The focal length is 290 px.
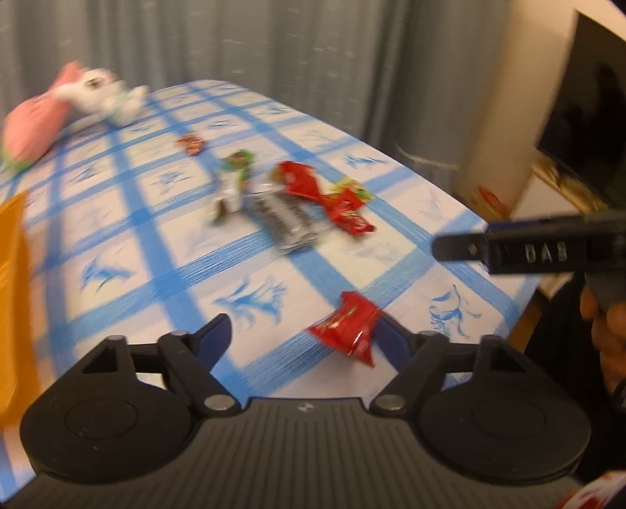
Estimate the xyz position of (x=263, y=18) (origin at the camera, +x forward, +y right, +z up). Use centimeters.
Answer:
(70.4, -13.2, 71.8)

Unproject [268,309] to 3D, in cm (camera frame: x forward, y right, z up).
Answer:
(22.6, -2.8, -4.8)

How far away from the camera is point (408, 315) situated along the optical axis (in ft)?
0.743

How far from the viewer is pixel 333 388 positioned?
0.597ft

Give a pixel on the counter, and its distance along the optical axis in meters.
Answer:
(164, 251), 0.260 meters

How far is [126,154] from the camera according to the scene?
1.274 ft

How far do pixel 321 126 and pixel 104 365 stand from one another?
0.481 m

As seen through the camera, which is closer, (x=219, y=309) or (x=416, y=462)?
(x=416, y=462)

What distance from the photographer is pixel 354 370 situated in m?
0.192

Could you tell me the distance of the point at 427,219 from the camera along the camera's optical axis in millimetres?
315

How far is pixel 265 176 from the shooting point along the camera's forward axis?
0.355 metres

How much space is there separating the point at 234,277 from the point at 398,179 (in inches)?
9.95

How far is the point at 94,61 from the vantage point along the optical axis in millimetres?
478

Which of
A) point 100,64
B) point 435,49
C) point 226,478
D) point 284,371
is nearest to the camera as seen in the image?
point 226,478

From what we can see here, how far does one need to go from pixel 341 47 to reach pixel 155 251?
109.5 cm

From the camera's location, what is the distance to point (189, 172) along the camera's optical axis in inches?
14.02

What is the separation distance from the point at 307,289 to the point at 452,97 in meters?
1.194

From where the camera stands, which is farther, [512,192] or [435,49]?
[512,192]
